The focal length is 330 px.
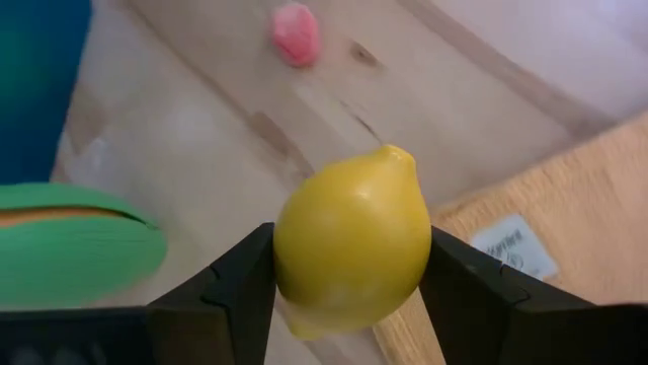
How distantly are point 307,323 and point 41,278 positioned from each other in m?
0.101

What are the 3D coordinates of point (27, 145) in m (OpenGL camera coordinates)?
(-0.166, 0.020, -0.183)

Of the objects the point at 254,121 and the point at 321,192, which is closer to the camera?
the point at 321,192

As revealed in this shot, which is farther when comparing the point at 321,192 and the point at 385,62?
the point at 385,62

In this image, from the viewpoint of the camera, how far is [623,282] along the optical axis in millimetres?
139

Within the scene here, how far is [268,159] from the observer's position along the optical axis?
180 mm

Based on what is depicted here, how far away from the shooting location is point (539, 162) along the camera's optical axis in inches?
6.18

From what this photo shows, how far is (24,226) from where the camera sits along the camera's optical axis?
0.370 ft

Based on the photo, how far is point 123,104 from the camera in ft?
0.662

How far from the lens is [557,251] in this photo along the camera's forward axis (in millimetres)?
143

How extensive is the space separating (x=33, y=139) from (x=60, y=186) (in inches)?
3.06

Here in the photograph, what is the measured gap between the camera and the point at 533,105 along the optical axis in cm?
16.2

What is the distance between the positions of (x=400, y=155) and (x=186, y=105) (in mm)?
149

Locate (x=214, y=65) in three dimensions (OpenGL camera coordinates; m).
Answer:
(-0.064, 0.069, -0.196)

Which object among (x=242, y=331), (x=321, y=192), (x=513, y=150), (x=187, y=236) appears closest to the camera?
(x=242, y=331)

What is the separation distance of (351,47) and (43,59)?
17.5cm

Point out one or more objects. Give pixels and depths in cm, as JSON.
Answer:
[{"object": "yellow lemon", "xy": [352, 240], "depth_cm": 8.1}]

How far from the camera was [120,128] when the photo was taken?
0.653 feet
